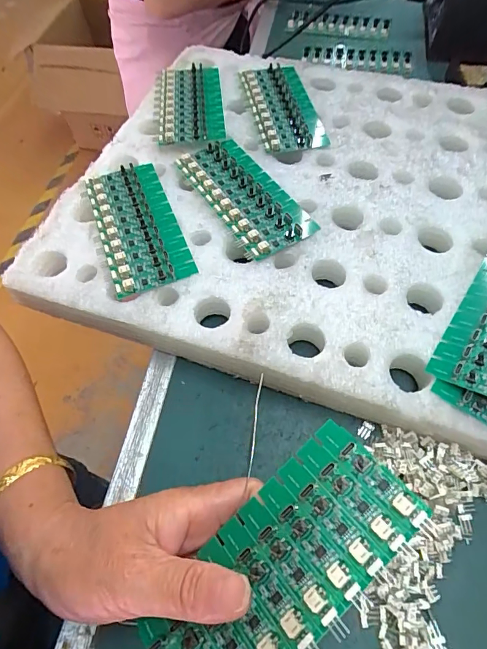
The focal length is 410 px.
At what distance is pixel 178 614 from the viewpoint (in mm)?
176

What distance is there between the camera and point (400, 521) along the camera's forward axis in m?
0.183

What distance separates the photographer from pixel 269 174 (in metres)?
0.371

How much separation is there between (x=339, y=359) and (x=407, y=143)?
23.8 centimetres

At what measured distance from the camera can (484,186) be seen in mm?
349

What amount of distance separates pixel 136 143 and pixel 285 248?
0.628ft

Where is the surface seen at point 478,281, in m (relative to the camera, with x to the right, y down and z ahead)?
(0.169, -0.031, 0.294)

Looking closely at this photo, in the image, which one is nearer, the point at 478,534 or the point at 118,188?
the point at 478,534

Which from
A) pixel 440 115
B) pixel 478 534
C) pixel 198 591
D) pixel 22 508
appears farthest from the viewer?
pixel 440 115

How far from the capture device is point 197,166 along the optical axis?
36.6 cm

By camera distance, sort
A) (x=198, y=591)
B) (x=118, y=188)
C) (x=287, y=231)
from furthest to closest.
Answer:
(x=118, y=188), (x=287, y=231), (x=198, y=591)

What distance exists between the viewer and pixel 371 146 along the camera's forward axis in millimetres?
385

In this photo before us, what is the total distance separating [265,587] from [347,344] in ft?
0.501

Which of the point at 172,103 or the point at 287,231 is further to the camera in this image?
the point at 172,103

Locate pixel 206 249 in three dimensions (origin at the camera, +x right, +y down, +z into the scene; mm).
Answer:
(-29, -59, 324)

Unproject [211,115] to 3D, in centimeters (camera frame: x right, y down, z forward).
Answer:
(-3.2, -20.4, 40.0)

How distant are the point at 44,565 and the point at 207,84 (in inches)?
17.73

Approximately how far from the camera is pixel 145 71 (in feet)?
2.658

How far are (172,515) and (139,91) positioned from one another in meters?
0.931

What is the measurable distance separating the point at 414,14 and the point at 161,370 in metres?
0.611

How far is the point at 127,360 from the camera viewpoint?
1163 millimetres

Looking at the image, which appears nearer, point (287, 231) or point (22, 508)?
point (22, 508)

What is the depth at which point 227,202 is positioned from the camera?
340 mm
